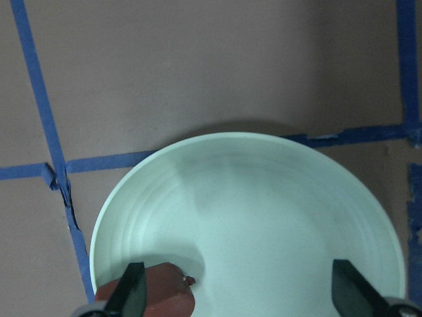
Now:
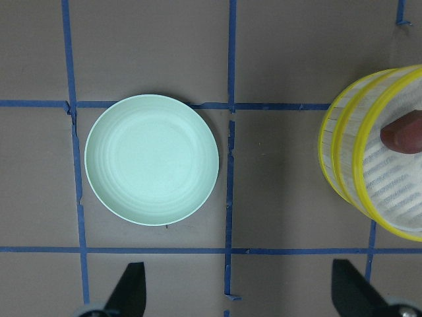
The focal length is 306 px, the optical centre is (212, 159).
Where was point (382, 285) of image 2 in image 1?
out of view
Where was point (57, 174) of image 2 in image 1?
[56, 297]
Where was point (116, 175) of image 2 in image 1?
hidden
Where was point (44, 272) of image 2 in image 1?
out of view
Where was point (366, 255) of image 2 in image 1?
out of view
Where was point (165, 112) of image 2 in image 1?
[250, 166]
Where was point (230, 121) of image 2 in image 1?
[412, 164]
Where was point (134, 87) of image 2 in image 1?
[176, 117]
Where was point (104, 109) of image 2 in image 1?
[120, 173]
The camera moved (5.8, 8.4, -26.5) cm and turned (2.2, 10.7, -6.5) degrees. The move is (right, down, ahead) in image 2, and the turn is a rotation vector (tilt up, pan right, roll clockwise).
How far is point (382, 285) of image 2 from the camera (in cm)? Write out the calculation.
Match in image 1: out of view, so can't triangulate
Depth ≈ 53.0 cm
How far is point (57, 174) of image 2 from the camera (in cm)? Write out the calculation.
Match in image 1: (56, 297)
Lens distortion: small
Corrected for the turn = (56, 297) rotated by (-2.2, -10.7, 6.5) degrees = (-47, 306)
Parallax in y = 306 - 174 = 132 px
Pixels from centre = 306 - 159 = 147 px
Depth = (focal length · move down - pixels from centre · move ahead) / parallax = (306 · 8.4 - 147 · (-26.5)) / 132 = (2570.4 - (-3895.5)) / 132 = 6465.9 / 132 = 49.0 cm
